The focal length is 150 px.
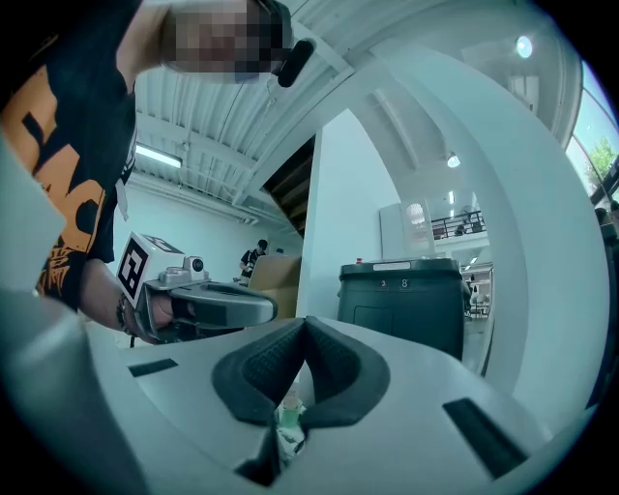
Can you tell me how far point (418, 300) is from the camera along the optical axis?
1.379ft

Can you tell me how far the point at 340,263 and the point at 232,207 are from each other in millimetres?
2742

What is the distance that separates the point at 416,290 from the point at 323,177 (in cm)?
93.6

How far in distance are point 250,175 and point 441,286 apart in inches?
90.61

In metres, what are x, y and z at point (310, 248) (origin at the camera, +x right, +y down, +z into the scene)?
(0.010, 0.019, 0.867)

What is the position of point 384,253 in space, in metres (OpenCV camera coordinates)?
(0.805, 0.086, 1.459)

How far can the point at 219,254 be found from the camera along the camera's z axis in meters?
2.856

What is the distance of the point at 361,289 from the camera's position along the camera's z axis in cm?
56.7

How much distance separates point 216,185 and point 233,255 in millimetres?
1524

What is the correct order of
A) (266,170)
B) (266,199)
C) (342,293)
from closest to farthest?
1. (342,293)
2. (266,170)
3. (266,199)

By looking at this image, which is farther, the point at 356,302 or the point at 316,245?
the point at 316,245

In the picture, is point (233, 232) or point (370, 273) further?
point (233, 232)

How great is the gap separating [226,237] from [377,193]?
303.9 centimetres

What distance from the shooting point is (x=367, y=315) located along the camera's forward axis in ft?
1.700

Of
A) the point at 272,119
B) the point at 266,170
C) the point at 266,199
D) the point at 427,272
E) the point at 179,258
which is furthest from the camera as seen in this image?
the point at 266,199

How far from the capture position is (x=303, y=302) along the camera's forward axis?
790mm

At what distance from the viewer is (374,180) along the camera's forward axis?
168.9 centimetres

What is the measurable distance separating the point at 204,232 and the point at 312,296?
9.929 ft

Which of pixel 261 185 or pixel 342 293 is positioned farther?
pixel 261 185

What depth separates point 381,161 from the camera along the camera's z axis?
2089 millimetres

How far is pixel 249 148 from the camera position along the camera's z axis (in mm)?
1672

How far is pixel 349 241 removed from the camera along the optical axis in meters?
1.103

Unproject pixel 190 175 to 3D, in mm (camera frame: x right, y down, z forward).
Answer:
(-2153, -1273, 2051)
